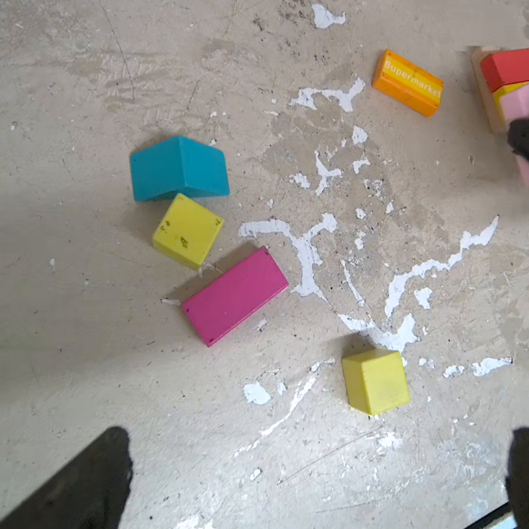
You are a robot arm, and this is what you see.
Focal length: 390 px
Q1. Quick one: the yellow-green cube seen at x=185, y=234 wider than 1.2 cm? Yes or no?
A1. yes

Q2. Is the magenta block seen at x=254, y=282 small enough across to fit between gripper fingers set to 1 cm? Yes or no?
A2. no

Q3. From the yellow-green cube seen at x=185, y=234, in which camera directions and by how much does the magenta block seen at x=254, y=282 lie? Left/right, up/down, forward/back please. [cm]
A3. 3.4 cm to the right, then 2.8 cm down, then 2.4 cm forward

